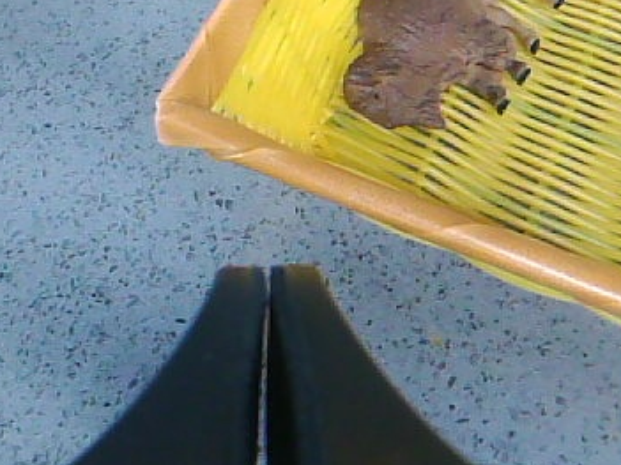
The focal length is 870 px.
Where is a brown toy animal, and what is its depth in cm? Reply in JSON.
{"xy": [436, 30], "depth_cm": 29.0}
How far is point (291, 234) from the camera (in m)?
0.292
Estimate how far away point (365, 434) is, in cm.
7.5
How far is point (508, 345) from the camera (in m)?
0.270
